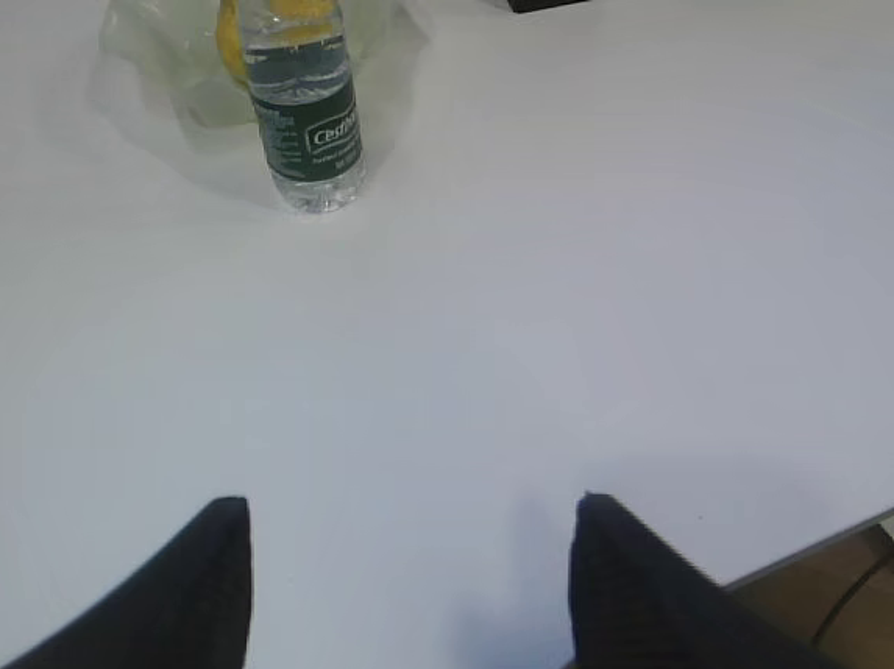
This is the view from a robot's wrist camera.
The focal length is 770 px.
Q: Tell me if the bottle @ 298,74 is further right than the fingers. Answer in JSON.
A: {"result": false}
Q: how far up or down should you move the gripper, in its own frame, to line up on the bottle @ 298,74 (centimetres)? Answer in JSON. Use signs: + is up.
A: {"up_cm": 6.5}
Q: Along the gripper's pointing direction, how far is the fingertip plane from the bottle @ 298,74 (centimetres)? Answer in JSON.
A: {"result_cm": 34.3}
